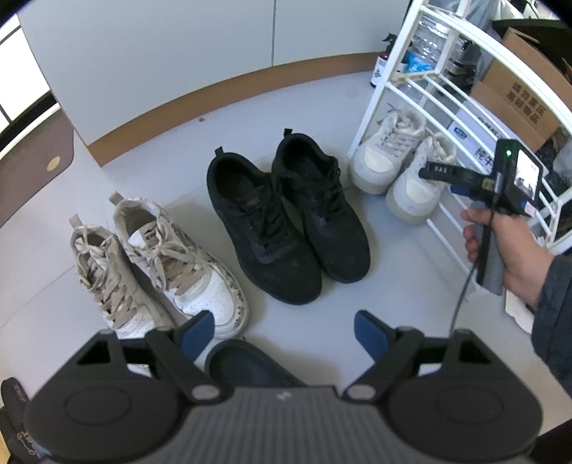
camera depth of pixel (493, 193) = 22.6cm
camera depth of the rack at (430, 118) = 34.4cm
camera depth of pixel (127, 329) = 33.3cm
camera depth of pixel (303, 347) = 40.5cm
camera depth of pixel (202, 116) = 59.0cm
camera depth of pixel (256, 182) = 44.2cm
